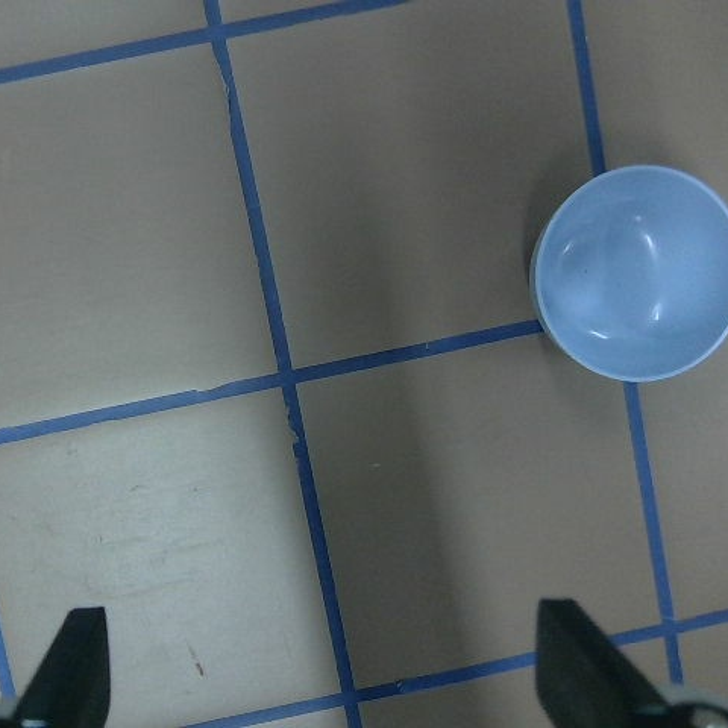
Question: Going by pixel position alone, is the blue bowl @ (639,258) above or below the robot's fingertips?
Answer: Above.

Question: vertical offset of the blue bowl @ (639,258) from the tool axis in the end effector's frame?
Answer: 95 mm up.

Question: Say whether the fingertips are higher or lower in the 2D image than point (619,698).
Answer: Higher.

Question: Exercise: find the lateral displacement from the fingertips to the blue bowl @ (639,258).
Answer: 244 mm to the right.

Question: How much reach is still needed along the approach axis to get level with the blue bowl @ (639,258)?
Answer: 340 mm.

